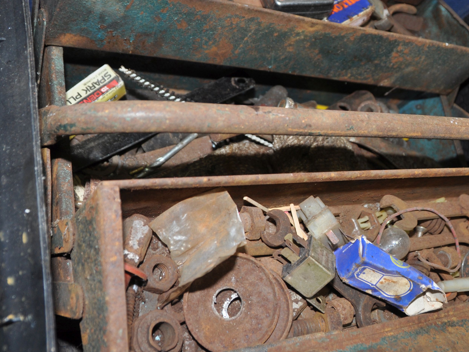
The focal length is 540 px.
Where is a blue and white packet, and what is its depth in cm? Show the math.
Location: (387, 278)
Edge pixels: (334, 251), (442, 305)
Size in the image = √((442 - 334)² + (305 - 251)²) = 121 px
True size ≈ 8.9 cm
Distance from the camera = focal length · true size / size in the image = 540 · 8.9 / 121 = 39.7 cm
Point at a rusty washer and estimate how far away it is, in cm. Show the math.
Location: (232, 305)
Edge pixels: (196, 339), (266, 273)
Size in the image = √((266 - 196)² + (339 - 273)²) = 96 px
True size ≈ 6.9 cm
Distance from the camera = focal length · true size / size in the image = 540 · 6.9 / 96 = 38.8 cm
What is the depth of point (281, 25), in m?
0.486
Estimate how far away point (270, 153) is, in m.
0.560
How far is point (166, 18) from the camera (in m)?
0.448
